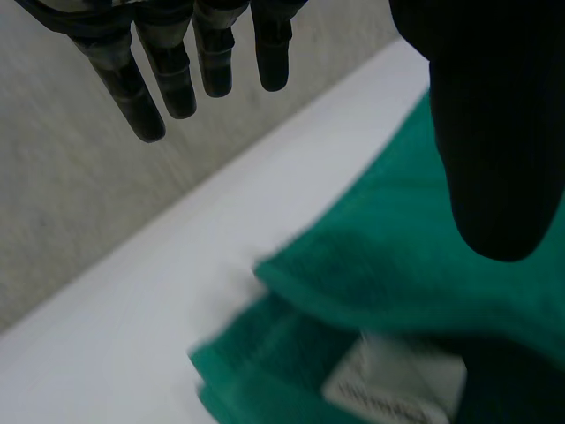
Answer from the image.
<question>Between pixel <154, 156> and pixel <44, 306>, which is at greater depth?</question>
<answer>pixel <154, 156></answer>
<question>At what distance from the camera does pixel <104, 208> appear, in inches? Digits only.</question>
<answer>22.2</answer>
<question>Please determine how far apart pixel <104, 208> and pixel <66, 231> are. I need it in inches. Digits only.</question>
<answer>2.6</answer>
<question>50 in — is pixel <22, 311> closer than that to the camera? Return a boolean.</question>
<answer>True</answer>
